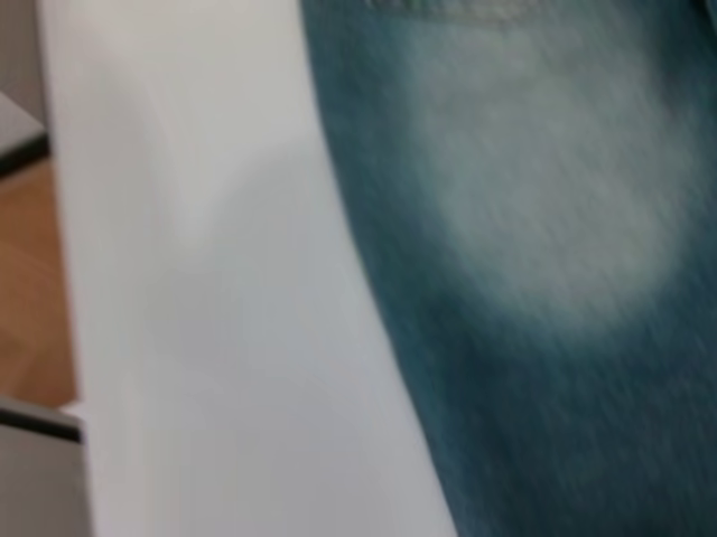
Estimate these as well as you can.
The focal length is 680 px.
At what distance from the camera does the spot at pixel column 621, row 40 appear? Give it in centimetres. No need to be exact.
24
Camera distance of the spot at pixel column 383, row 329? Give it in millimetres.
236
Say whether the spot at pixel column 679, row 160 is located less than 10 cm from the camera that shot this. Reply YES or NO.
NO
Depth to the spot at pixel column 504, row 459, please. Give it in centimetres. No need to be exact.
21
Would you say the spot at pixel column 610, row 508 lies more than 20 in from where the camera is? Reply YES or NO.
NO
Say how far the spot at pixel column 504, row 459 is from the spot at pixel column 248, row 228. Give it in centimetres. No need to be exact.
13
